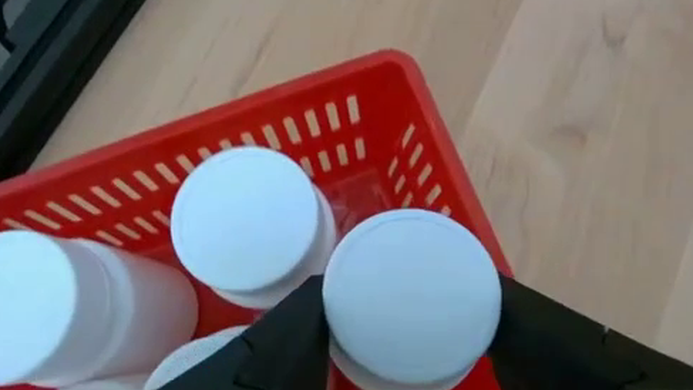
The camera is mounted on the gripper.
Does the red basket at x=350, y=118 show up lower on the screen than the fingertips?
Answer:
No.
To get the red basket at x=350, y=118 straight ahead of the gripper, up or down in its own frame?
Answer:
Shift up.
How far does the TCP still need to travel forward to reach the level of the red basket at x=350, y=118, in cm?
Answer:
Still 6.1 centimetres.
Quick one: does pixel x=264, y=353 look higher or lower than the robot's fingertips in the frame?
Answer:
In the frame, pixel x=264, y=353 appears lower than the robot's fingertips.
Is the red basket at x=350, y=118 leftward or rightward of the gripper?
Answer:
Should be left.
